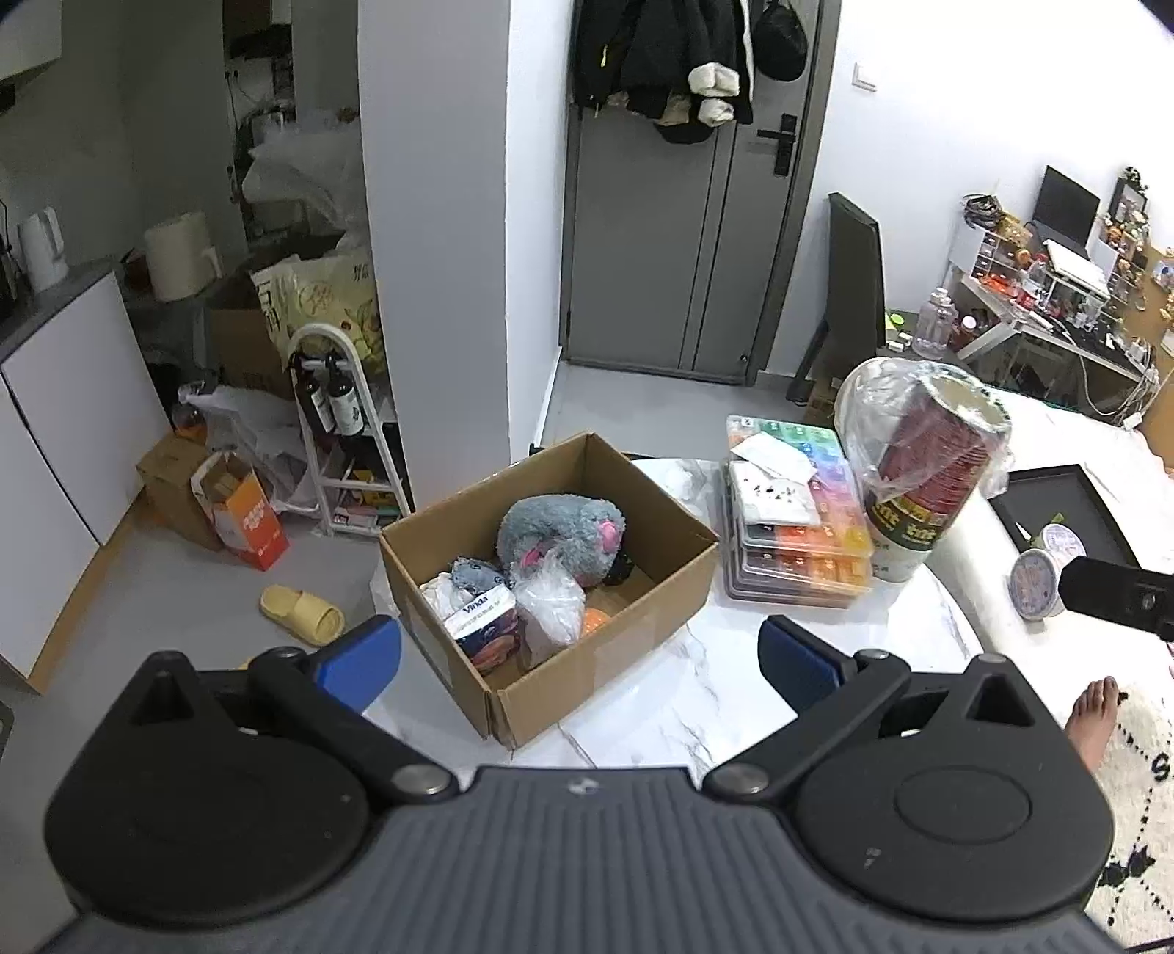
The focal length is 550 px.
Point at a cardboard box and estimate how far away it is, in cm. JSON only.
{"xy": [511, 704], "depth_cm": 31.1}
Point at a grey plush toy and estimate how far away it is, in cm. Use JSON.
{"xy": [585, 528], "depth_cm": 40.9}
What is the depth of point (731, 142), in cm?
141.7
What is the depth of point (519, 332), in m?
1.110
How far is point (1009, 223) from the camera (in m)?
1.290
